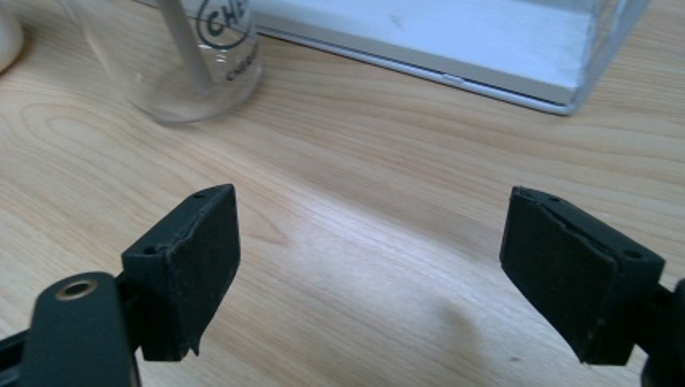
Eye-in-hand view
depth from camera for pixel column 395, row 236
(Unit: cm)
13.5

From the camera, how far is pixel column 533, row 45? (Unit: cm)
17.7

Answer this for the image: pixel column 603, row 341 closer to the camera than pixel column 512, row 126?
yes

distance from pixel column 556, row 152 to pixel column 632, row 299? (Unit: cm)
11.1

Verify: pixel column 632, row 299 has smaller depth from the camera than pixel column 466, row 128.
yes

